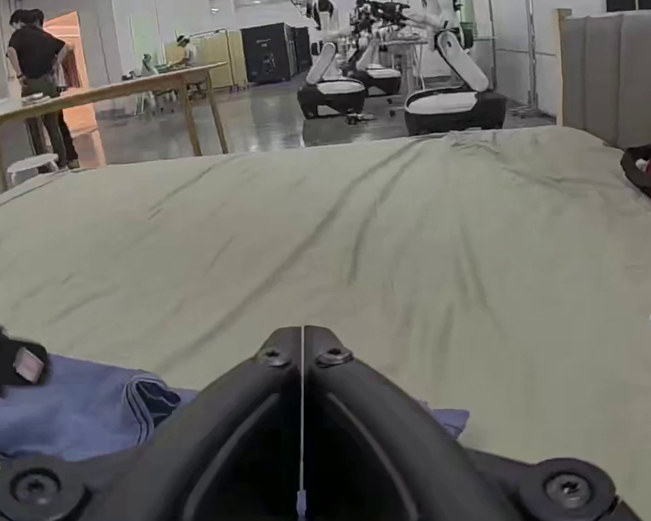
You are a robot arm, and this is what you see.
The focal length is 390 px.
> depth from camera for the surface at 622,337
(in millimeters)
337 mm
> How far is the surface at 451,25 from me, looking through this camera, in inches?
81.3 in
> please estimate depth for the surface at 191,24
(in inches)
261.0 in
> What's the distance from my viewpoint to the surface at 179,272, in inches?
22.2 in
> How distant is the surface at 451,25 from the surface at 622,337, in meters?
2.384 m
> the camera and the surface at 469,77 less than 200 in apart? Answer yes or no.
yes
